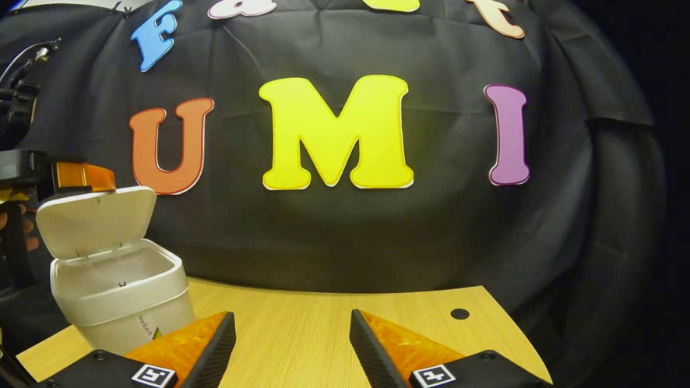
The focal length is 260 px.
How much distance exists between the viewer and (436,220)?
59.4 cm

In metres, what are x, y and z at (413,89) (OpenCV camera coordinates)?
(0.176, -0.286, 0.546)

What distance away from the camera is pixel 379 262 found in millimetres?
616

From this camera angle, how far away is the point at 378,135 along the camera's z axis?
1.832 feet

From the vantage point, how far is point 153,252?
0.324m

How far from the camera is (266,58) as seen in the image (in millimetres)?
534

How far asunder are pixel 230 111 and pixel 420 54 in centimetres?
52.2

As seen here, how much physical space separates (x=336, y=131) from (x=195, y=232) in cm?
47.9

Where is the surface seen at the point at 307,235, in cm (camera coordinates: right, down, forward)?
(-9.0, 11.5, 59.4)

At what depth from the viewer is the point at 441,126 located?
558 mm

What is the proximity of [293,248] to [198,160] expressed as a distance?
36.5cm

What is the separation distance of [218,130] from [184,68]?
286 mm

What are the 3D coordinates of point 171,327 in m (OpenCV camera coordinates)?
(-0.233, 0.215, 0.239)

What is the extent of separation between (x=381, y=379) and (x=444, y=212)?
562 millimetres

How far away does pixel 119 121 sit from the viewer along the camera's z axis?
0.552 m

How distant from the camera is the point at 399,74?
1.777ft

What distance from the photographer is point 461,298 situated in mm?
606

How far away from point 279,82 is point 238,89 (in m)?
0.111
